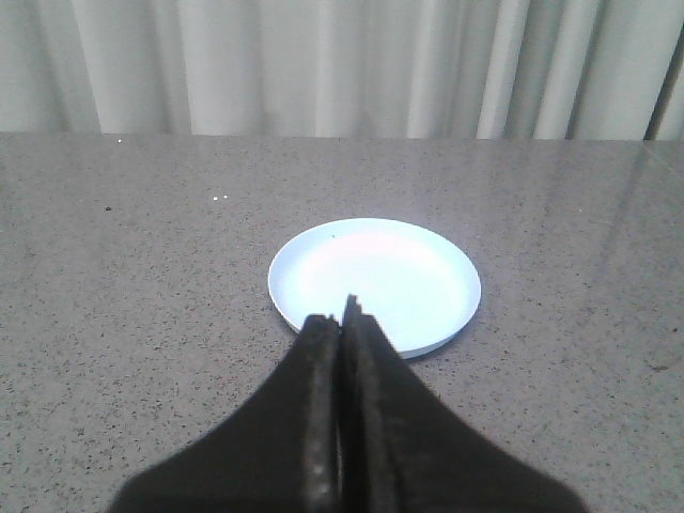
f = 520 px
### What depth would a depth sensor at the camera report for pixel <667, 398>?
37.3 cm.

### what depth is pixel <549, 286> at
47.7 cm.

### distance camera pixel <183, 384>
38.0 cm.

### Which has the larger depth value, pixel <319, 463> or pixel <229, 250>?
Pixel <229, 250>.

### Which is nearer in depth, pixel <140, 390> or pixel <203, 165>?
Pixel <140, 390>.

